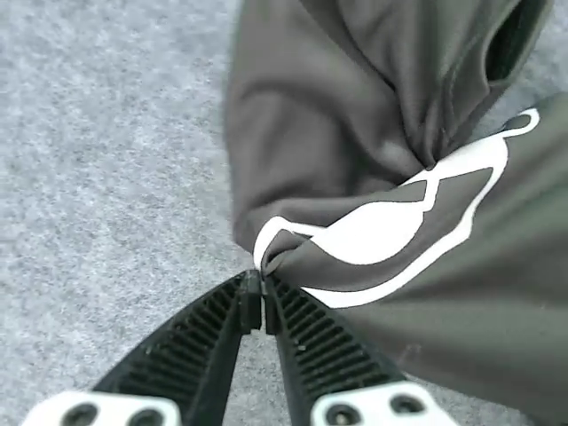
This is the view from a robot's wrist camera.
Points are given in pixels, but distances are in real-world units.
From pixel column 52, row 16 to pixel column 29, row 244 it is 91 mm.
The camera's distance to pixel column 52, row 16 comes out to 145 mm.
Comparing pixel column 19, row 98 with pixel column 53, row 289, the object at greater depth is pixel column 53, row 289.
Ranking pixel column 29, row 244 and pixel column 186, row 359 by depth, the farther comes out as pixel column 29, row 244.
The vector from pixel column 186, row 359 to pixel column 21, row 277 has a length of 126 mm.
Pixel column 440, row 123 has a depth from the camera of 148 mm.
